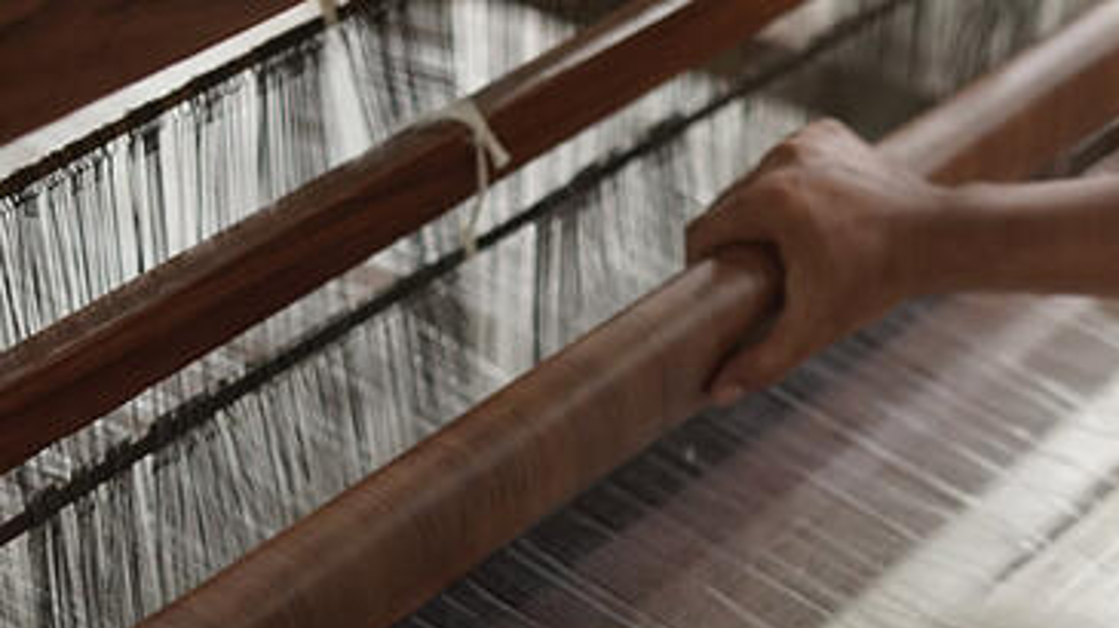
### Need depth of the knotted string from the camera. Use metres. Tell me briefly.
Looks like 1.90 metres.

